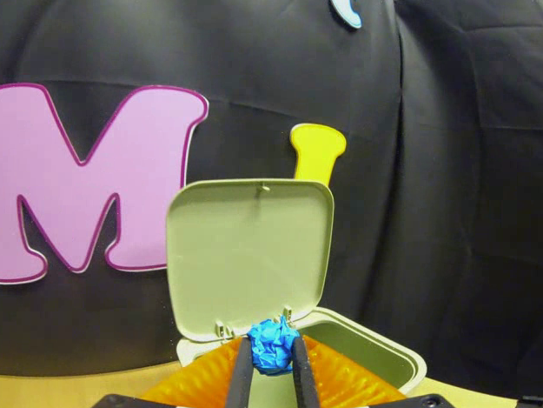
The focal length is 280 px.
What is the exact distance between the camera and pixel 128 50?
0.288 m

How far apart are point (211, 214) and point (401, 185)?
0.738m

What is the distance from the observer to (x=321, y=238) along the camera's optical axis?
0.337m

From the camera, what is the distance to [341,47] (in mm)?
576

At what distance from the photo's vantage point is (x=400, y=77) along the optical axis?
80.9 cm

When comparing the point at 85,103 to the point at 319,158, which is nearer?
the point at 85,103

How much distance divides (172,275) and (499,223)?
0.777 metres

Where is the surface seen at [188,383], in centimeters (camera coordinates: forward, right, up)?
(8.3, -3.2, -7.8)

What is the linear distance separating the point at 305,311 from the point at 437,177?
0.650m

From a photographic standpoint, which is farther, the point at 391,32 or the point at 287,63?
the point at 391,32

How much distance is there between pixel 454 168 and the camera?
2.250 feet

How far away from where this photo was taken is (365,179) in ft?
2.269

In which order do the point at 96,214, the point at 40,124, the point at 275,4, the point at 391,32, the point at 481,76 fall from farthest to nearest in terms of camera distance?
the point at 391,32
the point at 481,76
the point at 275,4
the point at 96,214
the point at 40,124

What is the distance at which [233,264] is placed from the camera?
27.7 cm

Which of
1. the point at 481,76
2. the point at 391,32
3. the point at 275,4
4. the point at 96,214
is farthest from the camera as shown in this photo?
the point at 391,32

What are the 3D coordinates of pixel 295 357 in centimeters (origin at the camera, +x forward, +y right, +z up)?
(11.2, 1.2, -8.1)

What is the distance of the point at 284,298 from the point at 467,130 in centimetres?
75.5

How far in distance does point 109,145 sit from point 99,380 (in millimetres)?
507

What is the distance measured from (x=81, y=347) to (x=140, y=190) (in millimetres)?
327

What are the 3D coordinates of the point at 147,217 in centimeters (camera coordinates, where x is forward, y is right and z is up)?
(35.9, -17.2, -2.1)

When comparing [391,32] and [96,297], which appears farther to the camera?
[391,32]

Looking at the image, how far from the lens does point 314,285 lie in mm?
341

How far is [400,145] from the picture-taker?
82.2 cm
